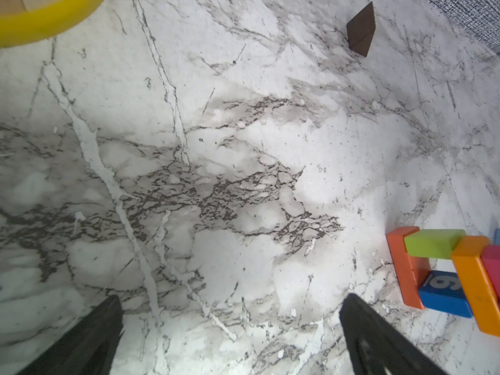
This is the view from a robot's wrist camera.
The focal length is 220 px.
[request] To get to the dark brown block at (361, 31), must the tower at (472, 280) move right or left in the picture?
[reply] Left
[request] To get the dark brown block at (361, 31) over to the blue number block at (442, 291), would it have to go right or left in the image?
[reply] Right
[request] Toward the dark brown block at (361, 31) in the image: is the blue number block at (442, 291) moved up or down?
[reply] Up
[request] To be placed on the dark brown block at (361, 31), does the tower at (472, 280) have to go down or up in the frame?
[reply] Up
